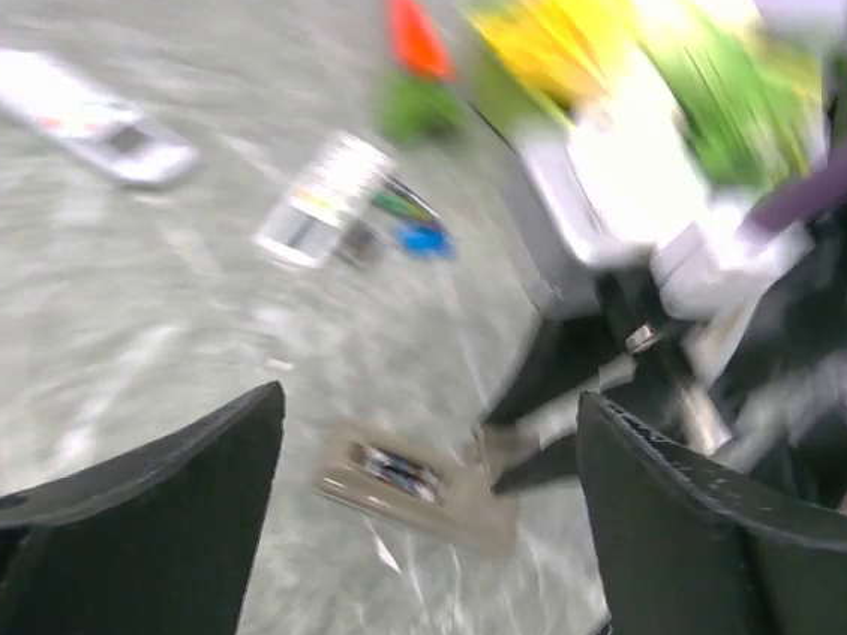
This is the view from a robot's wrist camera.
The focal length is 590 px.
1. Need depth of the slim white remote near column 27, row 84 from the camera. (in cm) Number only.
41.0
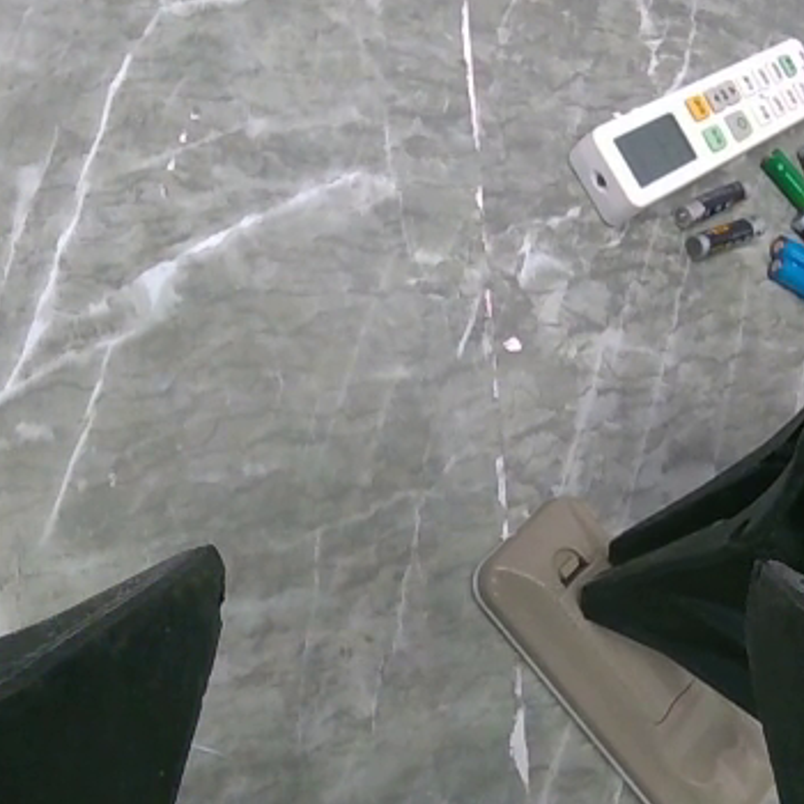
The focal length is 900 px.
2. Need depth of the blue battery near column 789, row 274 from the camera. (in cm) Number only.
39.9
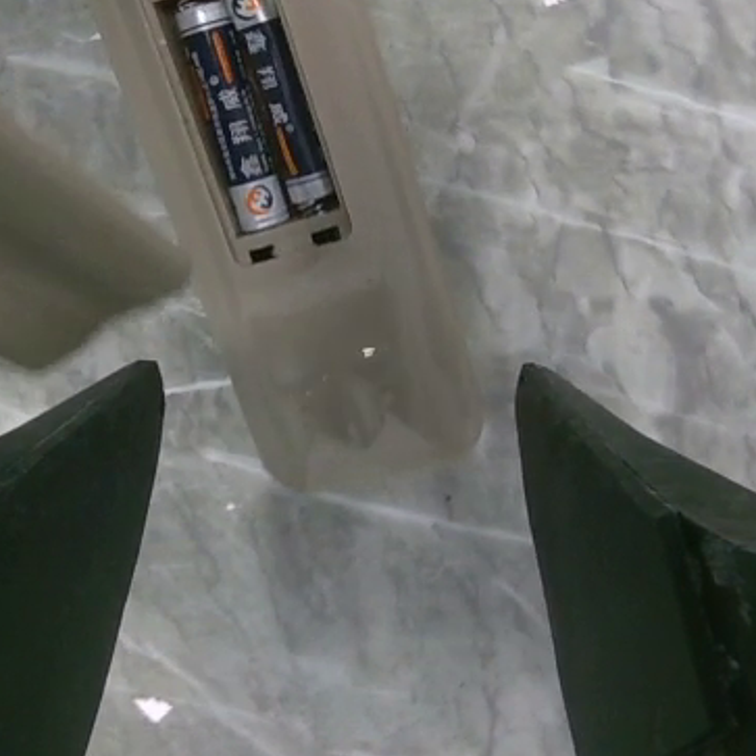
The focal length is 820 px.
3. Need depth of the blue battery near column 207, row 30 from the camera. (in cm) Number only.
14.6
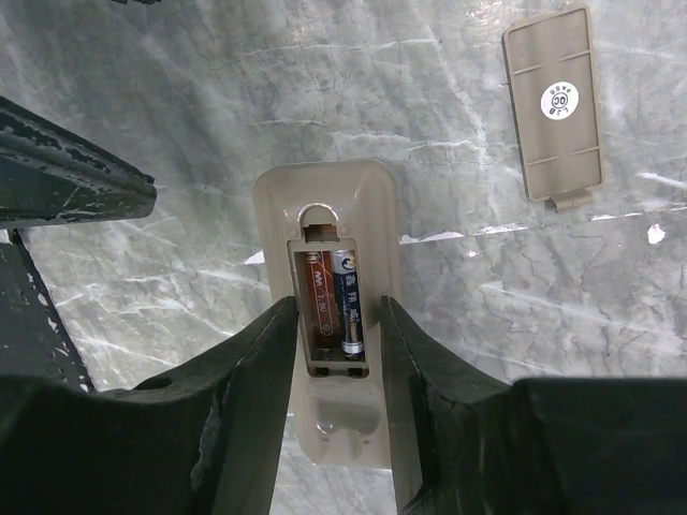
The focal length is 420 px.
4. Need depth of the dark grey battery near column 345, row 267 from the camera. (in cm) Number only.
14.4
